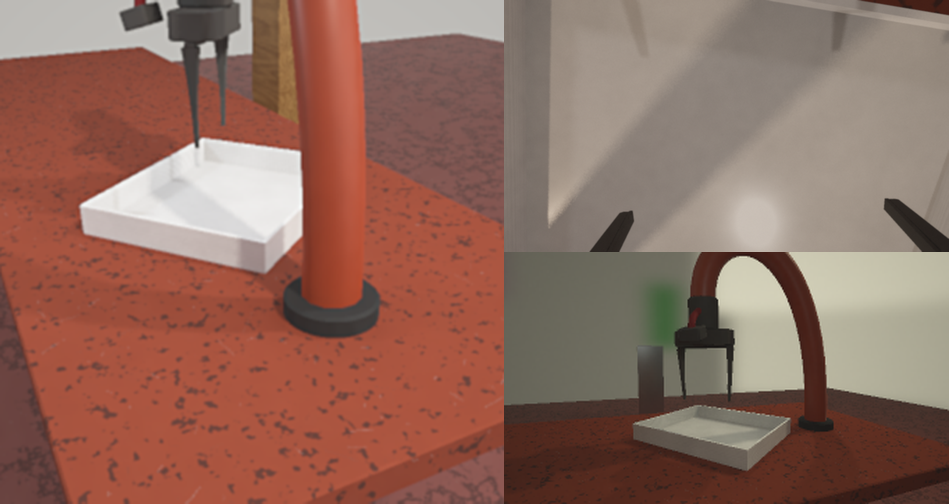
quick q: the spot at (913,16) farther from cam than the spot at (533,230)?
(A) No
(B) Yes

(A)

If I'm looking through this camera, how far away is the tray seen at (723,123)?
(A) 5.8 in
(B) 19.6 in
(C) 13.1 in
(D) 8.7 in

(D)

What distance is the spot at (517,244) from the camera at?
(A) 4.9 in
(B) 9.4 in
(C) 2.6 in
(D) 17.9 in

(B)

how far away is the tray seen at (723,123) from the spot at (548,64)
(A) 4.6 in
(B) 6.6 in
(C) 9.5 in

(A)

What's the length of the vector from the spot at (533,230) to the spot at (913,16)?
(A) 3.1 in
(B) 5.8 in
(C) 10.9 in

(C)

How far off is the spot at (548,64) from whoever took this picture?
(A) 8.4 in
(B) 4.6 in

(A)

